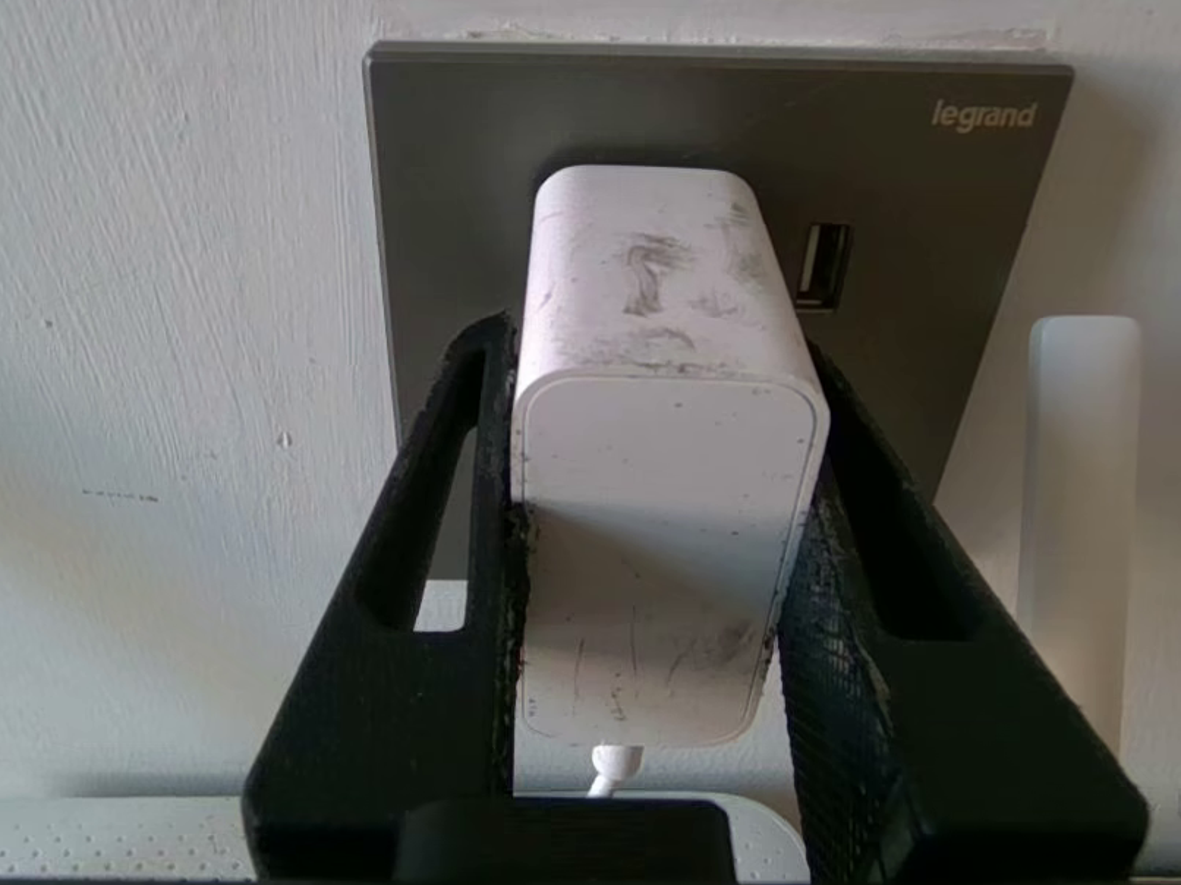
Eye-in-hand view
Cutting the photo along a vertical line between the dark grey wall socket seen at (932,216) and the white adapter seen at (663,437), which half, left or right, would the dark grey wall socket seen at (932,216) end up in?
right
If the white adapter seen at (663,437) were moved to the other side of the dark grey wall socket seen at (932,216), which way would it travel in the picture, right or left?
right
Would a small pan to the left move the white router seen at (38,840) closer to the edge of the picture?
no
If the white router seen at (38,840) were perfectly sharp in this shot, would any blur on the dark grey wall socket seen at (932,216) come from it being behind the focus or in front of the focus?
in front of the focus
